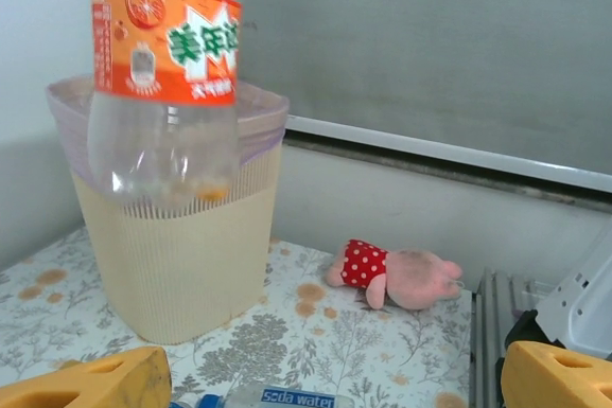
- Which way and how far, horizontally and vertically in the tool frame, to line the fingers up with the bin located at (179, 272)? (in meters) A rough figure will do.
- To center the bin located at (179, 272) on the tool axis, the gripper moves 0.18 m to the left and 0.21 m down.
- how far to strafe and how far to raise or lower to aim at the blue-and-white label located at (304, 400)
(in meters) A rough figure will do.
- Just 0.03 m to the left and 0.29 m down.
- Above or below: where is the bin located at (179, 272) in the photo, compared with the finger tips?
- The bin located at (179, 272) appears above the finger tips in the photo.
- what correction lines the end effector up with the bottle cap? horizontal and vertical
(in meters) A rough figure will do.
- The offset is 0.13 m to the left and 0.30 m down.
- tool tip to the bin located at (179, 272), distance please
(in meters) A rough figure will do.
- Something like 0.44 m.
